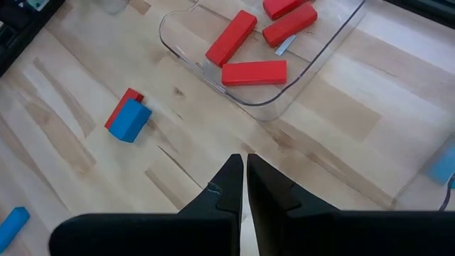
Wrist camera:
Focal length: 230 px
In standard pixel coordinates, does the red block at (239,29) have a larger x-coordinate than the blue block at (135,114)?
yes
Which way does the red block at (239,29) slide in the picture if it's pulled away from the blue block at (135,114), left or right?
right
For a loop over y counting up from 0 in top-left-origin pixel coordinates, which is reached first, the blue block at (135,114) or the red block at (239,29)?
the red block
